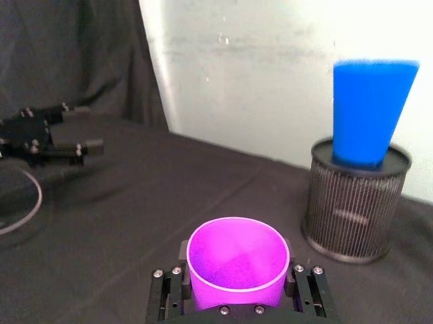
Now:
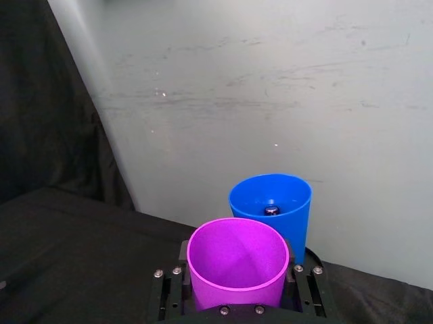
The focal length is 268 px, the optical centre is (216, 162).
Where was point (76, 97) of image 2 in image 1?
[142, 35]
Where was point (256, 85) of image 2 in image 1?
[325, 34]
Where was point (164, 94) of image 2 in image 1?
[226, 40]
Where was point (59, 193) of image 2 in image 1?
[118, 118]
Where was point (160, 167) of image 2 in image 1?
[208, 116]
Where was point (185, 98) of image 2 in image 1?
[247, 45]
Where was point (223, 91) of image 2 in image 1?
[289, 40]
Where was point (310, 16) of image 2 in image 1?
out of view
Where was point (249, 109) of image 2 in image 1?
[312, 60]
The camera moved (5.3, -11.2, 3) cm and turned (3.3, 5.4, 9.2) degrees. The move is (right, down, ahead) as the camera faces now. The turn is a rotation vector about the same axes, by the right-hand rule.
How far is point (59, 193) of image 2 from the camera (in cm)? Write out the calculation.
Same point in image 1: (118, 118)
Lens distortion: small
With the camera's turn undone = (118, 118) rotated by (-3.3, -5.4, -9.2) degrees = (84, 151)
Disparity in y = 151 - 193 = -42 px
Pixels from centre = 151 - 162 = -11 px
Depth = (focal length · move down - pixels from centre · move ahead) / disparity = (268 · (-11.2) - (-11) · 3) / (-42) = (-3001.6 - (-33)) / (-42) = -2968.6 / (-42) = 70.7 cm
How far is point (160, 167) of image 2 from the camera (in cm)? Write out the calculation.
Same point in image 1: (208, 116)
Lens distortion: small
With the camera's turn undone = (208, 116) rotated by (-3.3, -5.4, -9.2) degrees = (177, 135)
Disparity in y = 135 - 167 = -32 px
Pixels from centre = 135 - 162 = -27 px
Depth = (focal length · move down - pixels from centre · move ahead) / disparity = (268 · (-11.2) - (-27) · 3) / (-32) = (-3001.6 - (-81)) / (-32) = -2920.6 / (-32) = 91.3 cm
